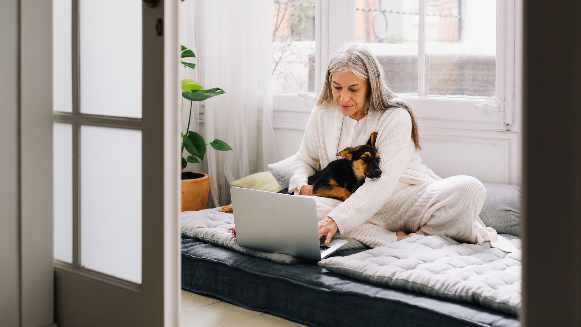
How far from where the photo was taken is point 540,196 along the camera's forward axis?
93 centimetres

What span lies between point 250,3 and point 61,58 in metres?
1.87

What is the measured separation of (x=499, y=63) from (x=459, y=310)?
61.8 inches

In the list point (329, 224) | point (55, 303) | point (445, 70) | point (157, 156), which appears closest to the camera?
point (157, 156)

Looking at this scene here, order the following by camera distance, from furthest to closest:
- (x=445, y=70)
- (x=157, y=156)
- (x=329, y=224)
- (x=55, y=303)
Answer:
(x=445, y=70)
(x=329, y=224)
(x=55, y=303)
(x=157, y=156)

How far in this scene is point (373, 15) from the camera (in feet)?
9.78

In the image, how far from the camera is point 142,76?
135cm

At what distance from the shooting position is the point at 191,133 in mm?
3021

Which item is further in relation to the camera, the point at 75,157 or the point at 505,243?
the point at 505,243

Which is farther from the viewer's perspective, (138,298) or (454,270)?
(454,270)

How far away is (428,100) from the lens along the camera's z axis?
2.78 meters

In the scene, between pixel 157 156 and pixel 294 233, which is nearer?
pixel 157 156

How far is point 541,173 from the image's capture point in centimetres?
93

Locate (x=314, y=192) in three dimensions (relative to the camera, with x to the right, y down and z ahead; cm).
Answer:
(11, 13, 229)

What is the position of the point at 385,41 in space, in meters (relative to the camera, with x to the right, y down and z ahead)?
(0.56, -0.72, 2.96)

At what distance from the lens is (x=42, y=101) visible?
157 centimetres

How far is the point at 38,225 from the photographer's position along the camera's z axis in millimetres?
1581

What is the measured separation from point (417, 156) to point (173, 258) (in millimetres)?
1449

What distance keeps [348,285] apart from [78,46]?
3.77 ft

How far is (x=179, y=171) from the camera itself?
1.35m

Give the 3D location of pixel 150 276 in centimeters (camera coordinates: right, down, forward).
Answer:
(-38, 30, 135)

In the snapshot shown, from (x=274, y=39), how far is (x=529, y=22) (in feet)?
8.64

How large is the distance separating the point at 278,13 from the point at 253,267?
204 cm
